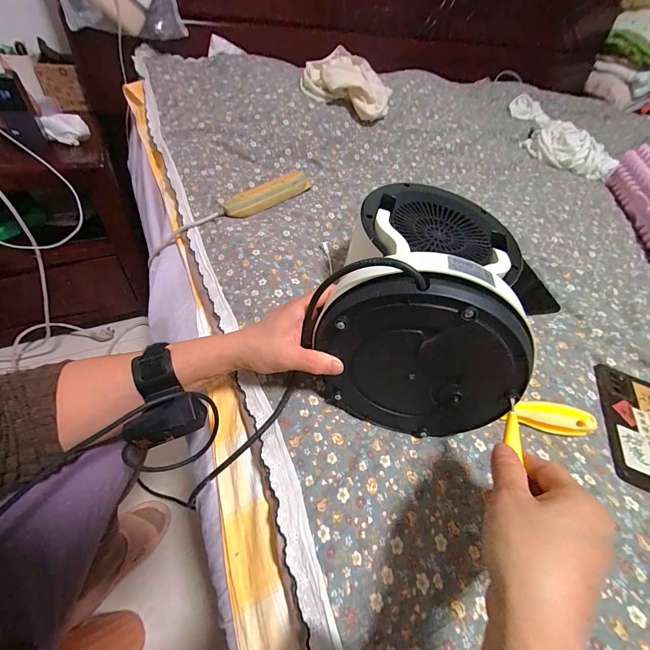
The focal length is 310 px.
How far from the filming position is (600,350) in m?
0.451

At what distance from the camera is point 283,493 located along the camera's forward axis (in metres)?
0.312

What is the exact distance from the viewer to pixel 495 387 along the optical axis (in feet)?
0.923

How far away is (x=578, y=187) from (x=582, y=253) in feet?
0.950

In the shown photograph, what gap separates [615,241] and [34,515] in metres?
1.038

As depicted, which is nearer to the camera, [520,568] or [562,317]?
[520,568]

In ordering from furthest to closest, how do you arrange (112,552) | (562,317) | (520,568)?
(112,552)
(562,317)
(520,568)

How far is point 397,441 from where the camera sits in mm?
347

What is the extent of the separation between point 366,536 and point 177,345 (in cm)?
26.1

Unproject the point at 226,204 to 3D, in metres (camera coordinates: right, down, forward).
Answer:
(-0.181, -0.220, 0.575)

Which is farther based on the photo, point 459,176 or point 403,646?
point 459,176

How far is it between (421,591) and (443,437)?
14.0 cm

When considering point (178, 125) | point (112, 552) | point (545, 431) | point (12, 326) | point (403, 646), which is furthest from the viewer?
point (12, 326)

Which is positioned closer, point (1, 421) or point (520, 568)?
point (520, 568)

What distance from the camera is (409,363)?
28.7cm

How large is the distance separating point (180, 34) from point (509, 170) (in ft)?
2.955

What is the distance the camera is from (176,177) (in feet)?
2.034

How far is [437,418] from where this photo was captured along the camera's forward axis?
33.1cm

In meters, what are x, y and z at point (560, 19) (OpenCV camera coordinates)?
(0.913, -1.186, 1.220)

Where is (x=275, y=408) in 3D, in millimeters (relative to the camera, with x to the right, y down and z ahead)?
(-56, 96, 360)

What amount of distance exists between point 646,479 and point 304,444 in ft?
1.193

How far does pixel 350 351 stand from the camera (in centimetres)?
29.6

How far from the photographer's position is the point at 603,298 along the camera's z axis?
53.5 centimetres
